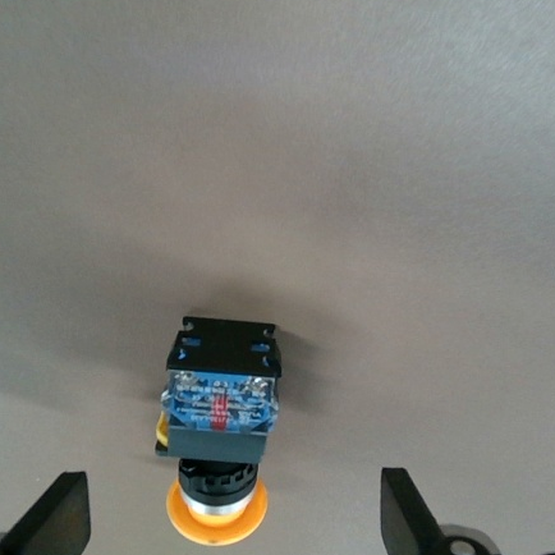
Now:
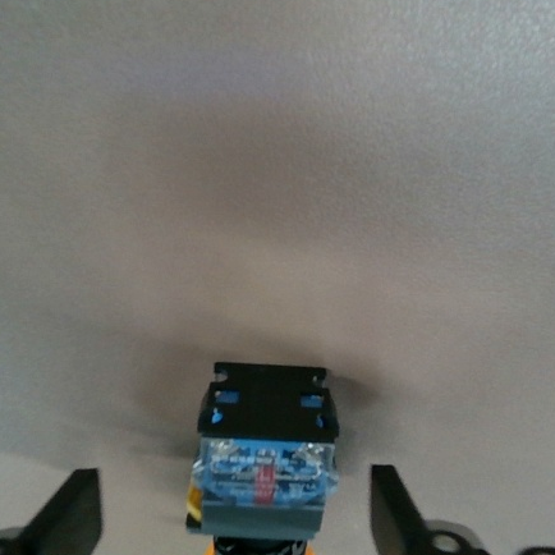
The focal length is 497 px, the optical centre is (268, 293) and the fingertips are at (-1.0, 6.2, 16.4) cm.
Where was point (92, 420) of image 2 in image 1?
[79, 363]
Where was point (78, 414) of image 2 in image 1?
[67, 358]
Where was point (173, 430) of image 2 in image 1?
[147, 375]
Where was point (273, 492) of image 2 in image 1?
[226, 419]
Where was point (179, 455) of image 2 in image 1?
[152, 399]
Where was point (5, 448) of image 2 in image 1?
[2, 387]
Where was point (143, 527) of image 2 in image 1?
[120, 464]
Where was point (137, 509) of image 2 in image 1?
[115, 447]
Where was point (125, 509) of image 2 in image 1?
[105, 447]
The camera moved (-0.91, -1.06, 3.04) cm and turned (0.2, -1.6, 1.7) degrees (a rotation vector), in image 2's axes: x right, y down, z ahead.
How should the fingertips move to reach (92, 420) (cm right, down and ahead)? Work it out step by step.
Same point in image 1: (79, 363)
Lens distortion: small
With the camera's turn undone = (79, 363) rotated by (-0.2, 1.6, -1.7) degrees = (97, 369)
Parallax in y = 369 - 420 = -51 px
Pixels from centre = 369 - 293 = 76 px
Depth = (focal length · move down - pixels from centre · move ahead) / parallax = (497 · (-1.06) - 76 · 3.04) / (-51) = (-526.82 - 231.04) / (-51) = -757.86 / (-51) = 14.9 cm
Right of the camera = (x - centre x) · depth / focal length = (92 - 268) · 14.9 / 497 = -5.3 cm
Down from the camera = (y - centre y) · depth / focal length = (420 - 293) · 14.9 / 497 = 3.8 cm
Offset = (right, down, depth) - fingertips = (-5.3, 3.8, 14.9) - (-1.0, 6.2, 16.4) = (-4.3, -2.4, -1.5) cm
Would the fingertips close on that exact spot? no
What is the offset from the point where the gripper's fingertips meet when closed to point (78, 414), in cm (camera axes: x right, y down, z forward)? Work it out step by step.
Same point in image 1: (67, 358)
Lens distortion: small
With the camera's turn undone = (67, 358) rotated by (-0.2, 1.6, -1.7) degrees = (85, 365)
Parallax in y = 365 - 414 = -49 px
Pixels from centre = 365 - 293 = 72 px
Depth = (focal length · move down - pixels from centre · move ahead) / parallax = (497 · (-1.06) - 72 · 3.04) / (-49) = (-526.82 - 218.88) / (-49) = -745.7 / (-49) = 15.2 cm
Right of the camera = (x - centre x) · depth / focal length = (78 - 268) · 15.2 / 497 = -5.8 cm
Down from the camera = (y - centre y) · depth / focal length = (414 - 293) · 15.2 / 497 = 3.7 cm
Offset = (right, down, depth) - fingertips = (-5.8, 3.7, 15.2) - (-1.0, 6.2, 16.4) = (-4.8, -2.5, -1.2) cm
Would the fingertips close on that exact spot? no
